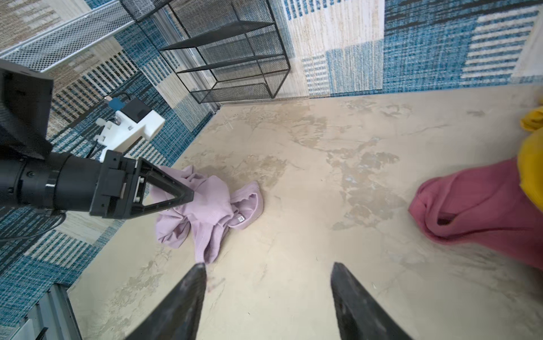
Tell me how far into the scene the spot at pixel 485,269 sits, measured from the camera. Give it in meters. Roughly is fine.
0.22 m
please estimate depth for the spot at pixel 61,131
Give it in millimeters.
497 mm
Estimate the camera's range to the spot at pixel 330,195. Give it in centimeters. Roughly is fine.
35 cm
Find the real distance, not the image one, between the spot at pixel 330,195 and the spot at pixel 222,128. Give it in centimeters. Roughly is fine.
46 cm
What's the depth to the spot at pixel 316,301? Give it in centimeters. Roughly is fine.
26 cm
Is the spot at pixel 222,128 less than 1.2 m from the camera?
yep
